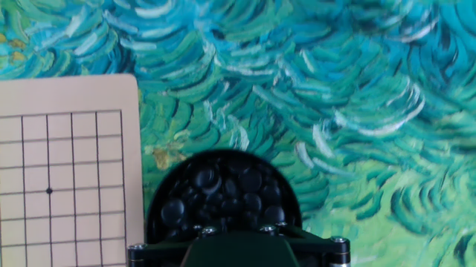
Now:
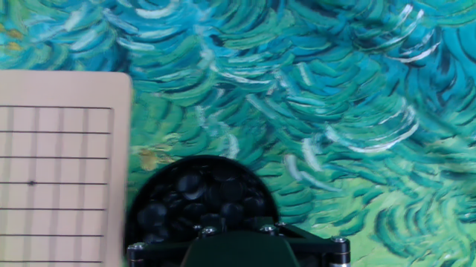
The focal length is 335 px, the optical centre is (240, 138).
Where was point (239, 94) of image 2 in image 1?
[245, 86]
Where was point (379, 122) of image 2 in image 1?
[386, 103]
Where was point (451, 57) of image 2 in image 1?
[450, 33]
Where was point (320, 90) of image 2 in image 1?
[324, 76]
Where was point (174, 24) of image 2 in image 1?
[174, 21]
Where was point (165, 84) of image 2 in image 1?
[171, 83]
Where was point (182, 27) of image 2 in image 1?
[182, 24]
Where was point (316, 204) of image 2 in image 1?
[331, 189]
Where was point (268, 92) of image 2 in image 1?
[273, 82]
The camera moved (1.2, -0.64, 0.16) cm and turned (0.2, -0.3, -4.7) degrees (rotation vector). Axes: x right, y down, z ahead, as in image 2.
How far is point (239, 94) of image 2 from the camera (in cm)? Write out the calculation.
Match in image 1: (245, 86)
Lens distortion: small
Without the rotation = (245, 86) rotated by (-0.2, 0.3, 4.7) degrees = (251, 88)
Shift in x = 251 - 239 = 12 px
Pixels from centre = 251 - 240 = 11 px
Depth = (focal length * move right - pixels from centre * move ahead) / shift = (335 * 1.2 - 11 * 0.16) / 12 = (402 - 1.76) / 12 = 400.24 / 12 = 33.4 cm
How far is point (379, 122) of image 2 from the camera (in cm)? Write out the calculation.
Match in image 1: (386, 103)
Lens distortion: small
Without the rotation = (386, 103) rotated by (-0.2, 0.3, 4.7) degrees = (390, 116)
Shift in x = 390 - 379 = 11 px
Pixels from centre = 390 - 240 = 150 px
Depth = (focal length * move right - pixels from centre * move ahead) / shift = (335 * 1.2 - 150 * 0.16) / 11 = (402 - 24) / 11 = 378 / 11 = 34.4 cm
